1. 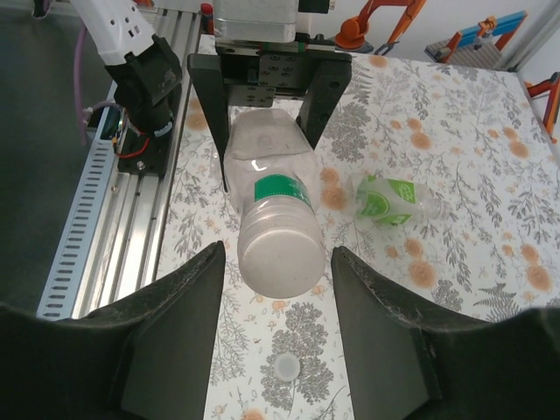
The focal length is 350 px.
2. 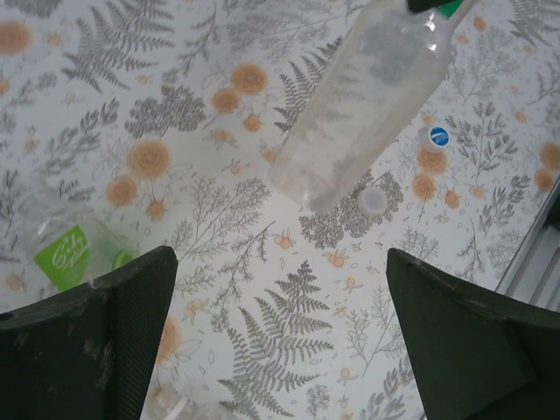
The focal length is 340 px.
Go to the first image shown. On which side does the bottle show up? right
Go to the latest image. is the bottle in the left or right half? left
